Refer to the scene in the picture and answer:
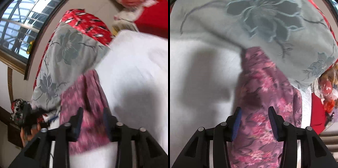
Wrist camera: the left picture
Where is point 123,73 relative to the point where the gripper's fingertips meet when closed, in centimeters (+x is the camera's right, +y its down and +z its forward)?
(9.1, -7.2, 6.7)

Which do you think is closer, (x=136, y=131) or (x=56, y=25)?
(x=136, y=131)

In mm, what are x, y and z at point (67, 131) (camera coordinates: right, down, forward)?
(-18, 48, 71)

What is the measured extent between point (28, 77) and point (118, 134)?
1046mm

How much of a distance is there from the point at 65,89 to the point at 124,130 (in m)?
0.393

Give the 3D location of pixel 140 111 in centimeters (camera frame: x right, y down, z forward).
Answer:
(10.5, 5.1, 11.6)

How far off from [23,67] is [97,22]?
94.2cm

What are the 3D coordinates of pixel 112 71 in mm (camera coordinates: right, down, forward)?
(87, -40, 236)

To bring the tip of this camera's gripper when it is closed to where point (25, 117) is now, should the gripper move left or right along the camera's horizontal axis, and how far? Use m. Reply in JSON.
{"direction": "left", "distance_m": 0.242}

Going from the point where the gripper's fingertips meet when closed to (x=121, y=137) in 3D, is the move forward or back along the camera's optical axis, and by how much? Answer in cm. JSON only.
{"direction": "back", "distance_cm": 7.4}

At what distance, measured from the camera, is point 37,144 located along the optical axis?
51mm

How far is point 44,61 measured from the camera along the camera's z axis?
1.365 ft

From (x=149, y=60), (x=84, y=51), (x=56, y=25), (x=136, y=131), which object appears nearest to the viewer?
(x=136, y=131)

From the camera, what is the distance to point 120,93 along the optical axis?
178 mm

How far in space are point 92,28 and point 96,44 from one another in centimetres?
14.1

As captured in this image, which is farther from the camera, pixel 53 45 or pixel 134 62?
pixel 53 45

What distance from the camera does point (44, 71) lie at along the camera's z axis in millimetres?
430

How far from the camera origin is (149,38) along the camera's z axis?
0.471 ft

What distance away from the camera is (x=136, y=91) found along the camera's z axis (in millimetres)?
143

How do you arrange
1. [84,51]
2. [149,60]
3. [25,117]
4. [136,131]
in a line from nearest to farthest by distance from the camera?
[136,131]
[149,60]
[25,117]
[84,51]

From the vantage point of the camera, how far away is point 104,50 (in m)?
0.320

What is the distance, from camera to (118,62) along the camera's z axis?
22.6 cm

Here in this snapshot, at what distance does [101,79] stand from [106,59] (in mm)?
89

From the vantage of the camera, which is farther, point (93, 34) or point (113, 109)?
point (93, 34)

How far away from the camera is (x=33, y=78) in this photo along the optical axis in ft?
2.687

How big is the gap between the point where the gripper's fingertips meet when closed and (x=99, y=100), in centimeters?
8.9

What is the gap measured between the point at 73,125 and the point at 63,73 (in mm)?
342
